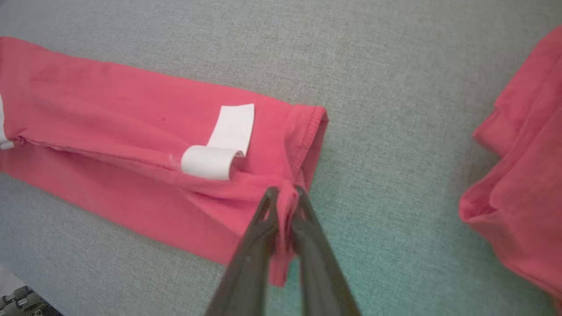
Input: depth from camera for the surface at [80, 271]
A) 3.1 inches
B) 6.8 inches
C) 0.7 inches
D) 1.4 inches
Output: B
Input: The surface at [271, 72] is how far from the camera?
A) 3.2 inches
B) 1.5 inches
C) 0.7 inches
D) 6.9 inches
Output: D
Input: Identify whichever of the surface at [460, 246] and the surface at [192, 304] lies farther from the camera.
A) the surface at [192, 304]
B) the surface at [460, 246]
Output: A
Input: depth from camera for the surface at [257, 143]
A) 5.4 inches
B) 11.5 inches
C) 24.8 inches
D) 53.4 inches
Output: A
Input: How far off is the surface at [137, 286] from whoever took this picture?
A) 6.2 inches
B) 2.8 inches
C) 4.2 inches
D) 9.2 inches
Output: A
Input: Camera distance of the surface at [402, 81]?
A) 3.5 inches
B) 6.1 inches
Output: B
